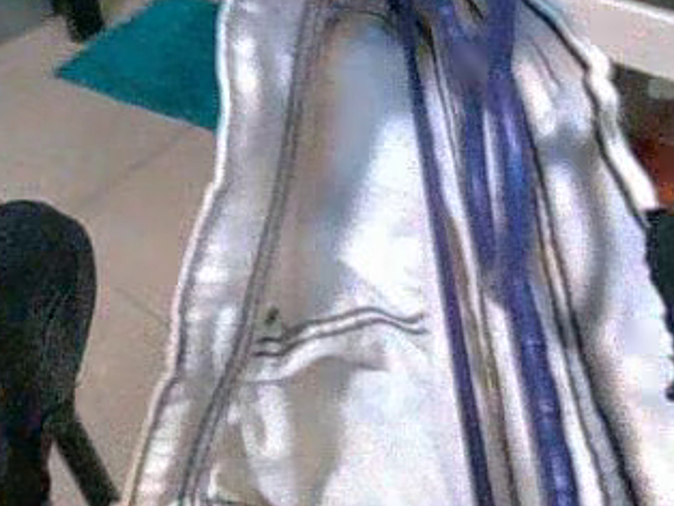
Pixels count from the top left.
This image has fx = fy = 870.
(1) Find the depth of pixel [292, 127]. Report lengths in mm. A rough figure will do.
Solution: 232
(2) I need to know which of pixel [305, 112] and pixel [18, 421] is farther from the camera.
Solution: pixel [305, 112]
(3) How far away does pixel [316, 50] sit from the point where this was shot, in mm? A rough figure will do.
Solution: 226
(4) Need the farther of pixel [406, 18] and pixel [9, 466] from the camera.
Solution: pixel [406, 18]
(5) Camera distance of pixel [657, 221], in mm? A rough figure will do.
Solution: 108
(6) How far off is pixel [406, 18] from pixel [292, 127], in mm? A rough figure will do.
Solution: 43
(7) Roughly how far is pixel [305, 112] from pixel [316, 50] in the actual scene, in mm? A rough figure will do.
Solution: 18
